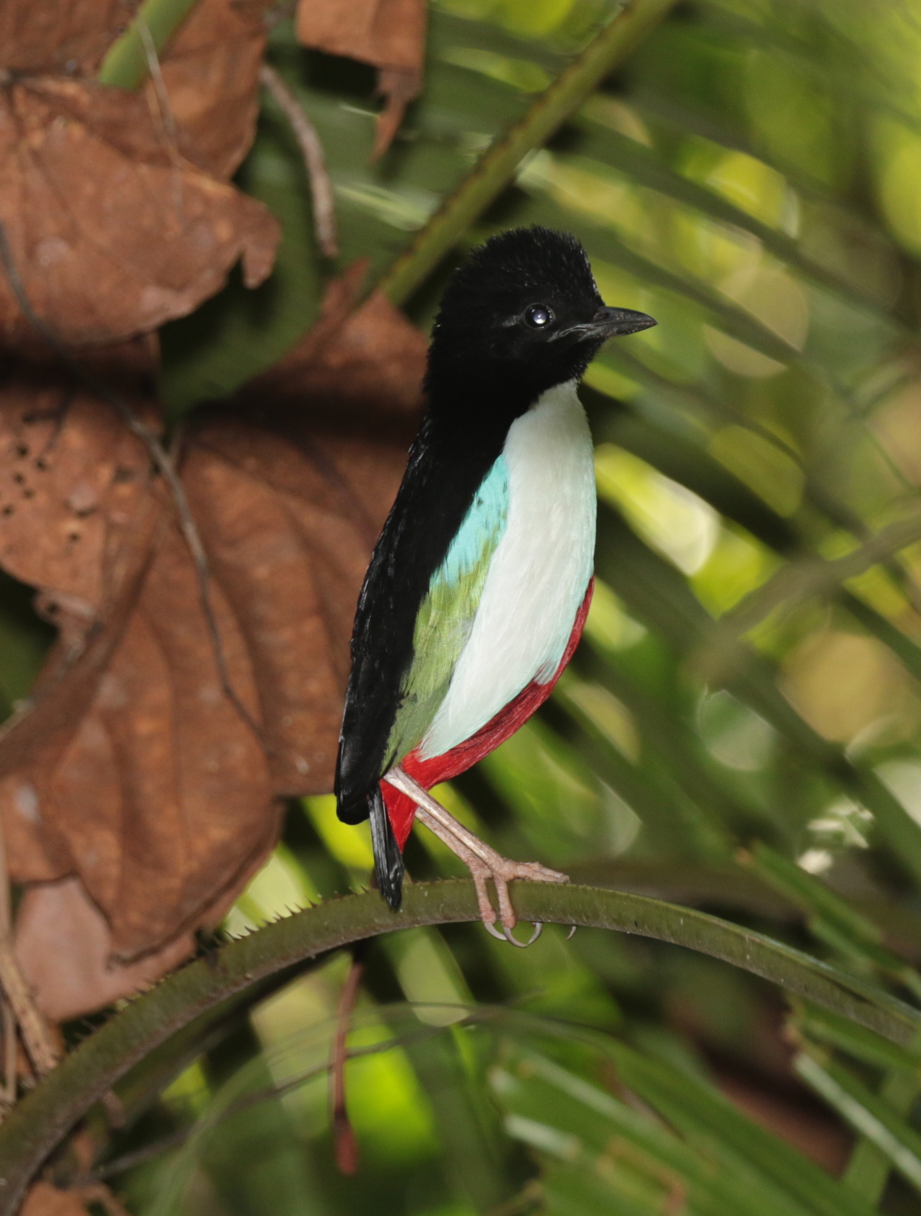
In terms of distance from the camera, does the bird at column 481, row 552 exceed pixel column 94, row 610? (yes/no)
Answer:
no
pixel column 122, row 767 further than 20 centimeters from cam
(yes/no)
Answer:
yes
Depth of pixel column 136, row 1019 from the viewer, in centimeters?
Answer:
41.7
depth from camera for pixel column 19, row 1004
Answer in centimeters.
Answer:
48.7
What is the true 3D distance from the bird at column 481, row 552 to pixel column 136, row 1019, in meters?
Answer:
0.121
